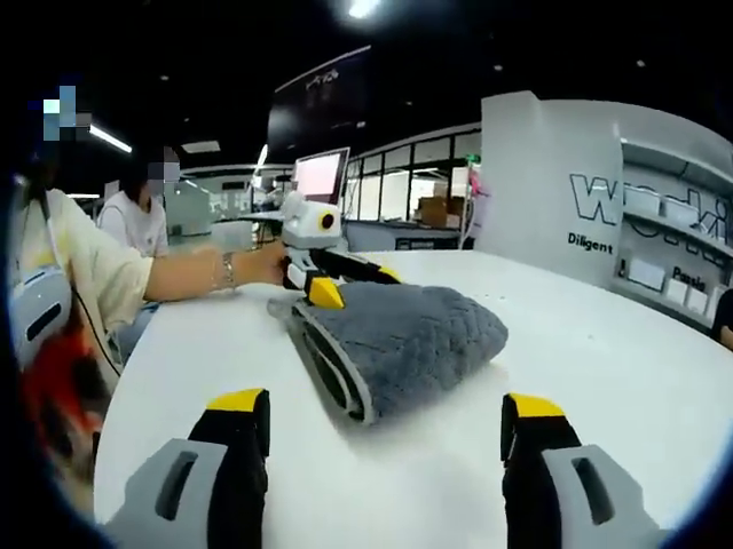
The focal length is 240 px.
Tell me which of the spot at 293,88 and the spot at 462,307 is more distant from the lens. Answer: Looks like the spot at 293,88.
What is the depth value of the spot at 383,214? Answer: 5057 millimetres, roughly.
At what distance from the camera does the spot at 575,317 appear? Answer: It's about 370 millimetres away.
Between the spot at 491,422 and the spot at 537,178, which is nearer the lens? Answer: The spot at 491,422, by the look of it.
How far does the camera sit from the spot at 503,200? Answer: 2304 millimetres, roughly.
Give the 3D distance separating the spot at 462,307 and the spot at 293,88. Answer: Roughly 1106 millimetres in a straight line.
